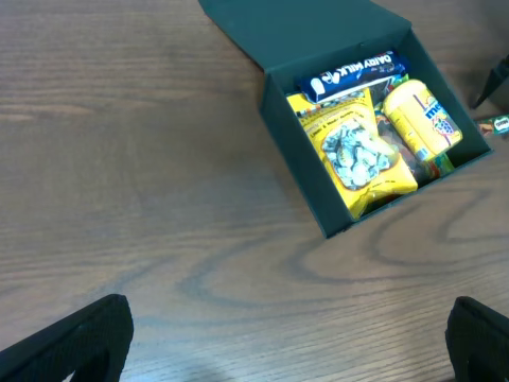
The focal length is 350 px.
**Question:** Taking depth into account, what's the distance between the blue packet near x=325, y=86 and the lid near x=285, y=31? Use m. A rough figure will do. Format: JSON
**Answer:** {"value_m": 0.12}

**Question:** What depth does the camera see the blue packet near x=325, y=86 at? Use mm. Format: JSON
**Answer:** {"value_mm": 401}

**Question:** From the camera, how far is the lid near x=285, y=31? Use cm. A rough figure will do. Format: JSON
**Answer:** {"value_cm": 46}

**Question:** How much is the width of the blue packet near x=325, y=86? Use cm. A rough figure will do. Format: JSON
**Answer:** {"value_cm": 3}

